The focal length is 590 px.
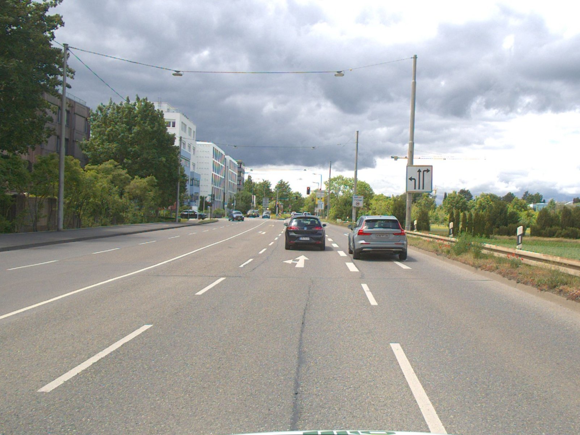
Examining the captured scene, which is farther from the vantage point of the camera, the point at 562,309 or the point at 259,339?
the point at 562,309

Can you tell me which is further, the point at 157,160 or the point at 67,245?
the point at 157,160

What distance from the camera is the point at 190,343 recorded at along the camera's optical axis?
22.9 feet

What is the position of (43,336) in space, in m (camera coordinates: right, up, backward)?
(-3.04, -1.40, -7.41)

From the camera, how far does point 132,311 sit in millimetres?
9213

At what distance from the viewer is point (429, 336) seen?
24.2ft

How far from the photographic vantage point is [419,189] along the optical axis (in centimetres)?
3341

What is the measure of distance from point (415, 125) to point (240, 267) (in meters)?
20.0

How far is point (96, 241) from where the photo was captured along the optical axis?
95.7ft

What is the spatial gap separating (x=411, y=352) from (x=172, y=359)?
2.61 metres

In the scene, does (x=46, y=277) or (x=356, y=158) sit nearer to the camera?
(x=46, y=277)

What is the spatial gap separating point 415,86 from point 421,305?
2561 centimetres

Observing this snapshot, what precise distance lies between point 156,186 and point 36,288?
58331 mm

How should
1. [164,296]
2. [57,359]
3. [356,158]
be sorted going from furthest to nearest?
1. [356,158]
2. [164,296]
3. [57,359]

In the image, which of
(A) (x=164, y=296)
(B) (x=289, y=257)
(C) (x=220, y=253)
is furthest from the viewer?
(C) (x=220, y=253)

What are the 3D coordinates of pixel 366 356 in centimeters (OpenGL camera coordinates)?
(85, -146, -646)

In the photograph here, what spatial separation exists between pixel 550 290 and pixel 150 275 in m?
8.97

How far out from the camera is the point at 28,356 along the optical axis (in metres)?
6.31

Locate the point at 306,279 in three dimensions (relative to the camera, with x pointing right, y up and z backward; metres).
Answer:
(0.39, -1.40, -13.79)

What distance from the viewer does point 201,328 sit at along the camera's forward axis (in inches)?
310

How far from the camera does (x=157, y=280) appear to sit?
1339 centimetres

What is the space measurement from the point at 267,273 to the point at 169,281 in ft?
9.44

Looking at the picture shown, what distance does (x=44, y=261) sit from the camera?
18.1 m
